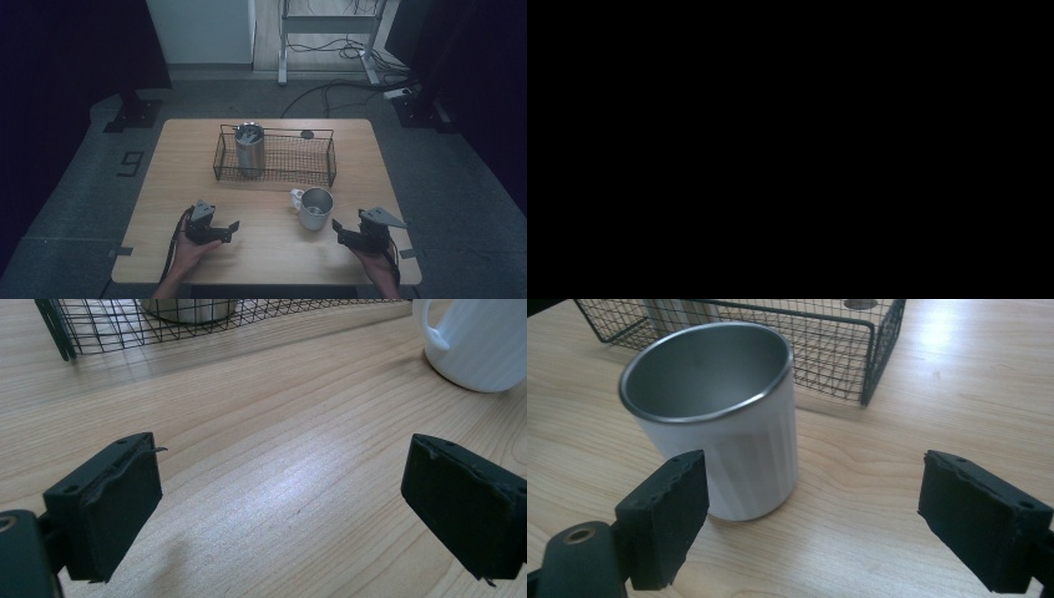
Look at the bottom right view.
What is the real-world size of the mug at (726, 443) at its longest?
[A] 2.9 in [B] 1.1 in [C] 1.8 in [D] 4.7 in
D
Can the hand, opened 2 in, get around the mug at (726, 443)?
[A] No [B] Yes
A
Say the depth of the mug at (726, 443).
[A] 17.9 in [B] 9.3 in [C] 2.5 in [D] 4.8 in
D
